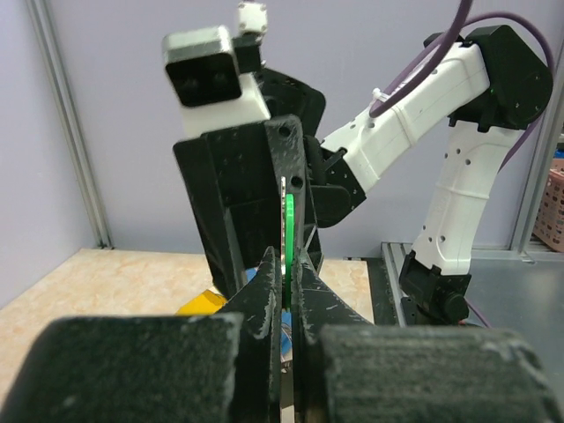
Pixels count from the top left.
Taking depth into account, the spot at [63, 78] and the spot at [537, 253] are 43.9 in apart.
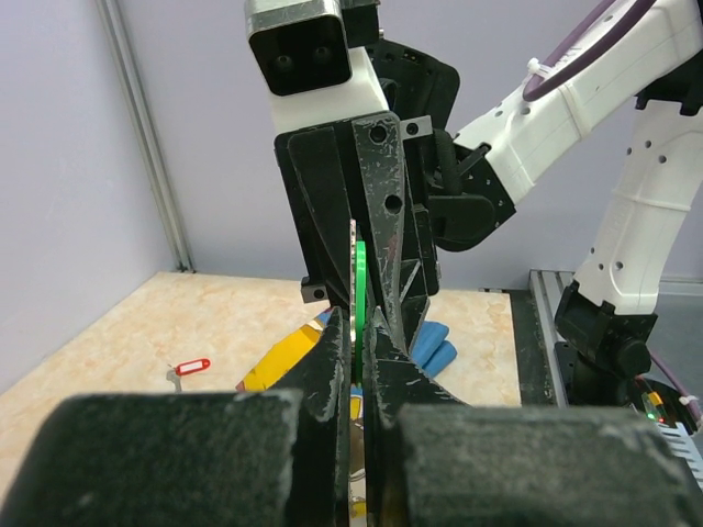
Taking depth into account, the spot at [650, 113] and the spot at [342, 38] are 12.3 in apart.
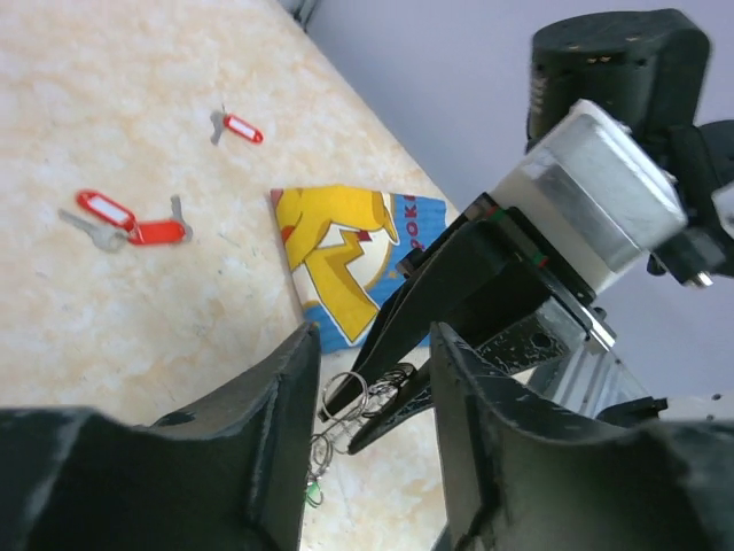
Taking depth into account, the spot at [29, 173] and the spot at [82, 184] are 1.4 in apart.
